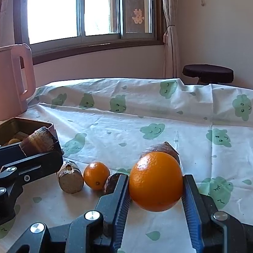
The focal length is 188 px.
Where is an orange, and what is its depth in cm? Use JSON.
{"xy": [156, 185], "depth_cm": 10.3}
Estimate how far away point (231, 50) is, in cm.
209.4
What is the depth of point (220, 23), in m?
2.011
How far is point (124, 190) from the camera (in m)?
0.103
